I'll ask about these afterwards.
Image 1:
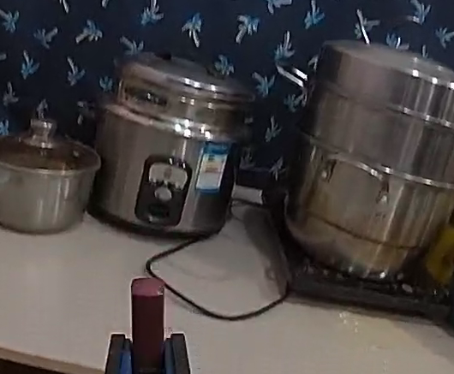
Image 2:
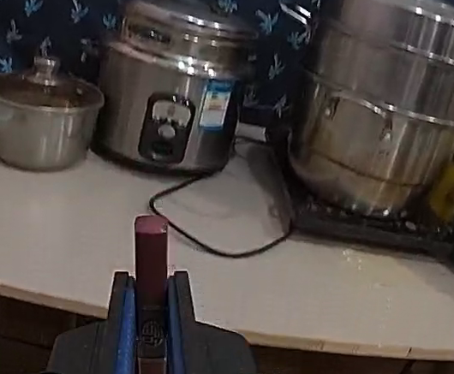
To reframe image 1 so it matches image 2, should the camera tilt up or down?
down

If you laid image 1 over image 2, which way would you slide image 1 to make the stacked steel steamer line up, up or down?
up

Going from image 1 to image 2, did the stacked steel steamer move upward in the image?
yes

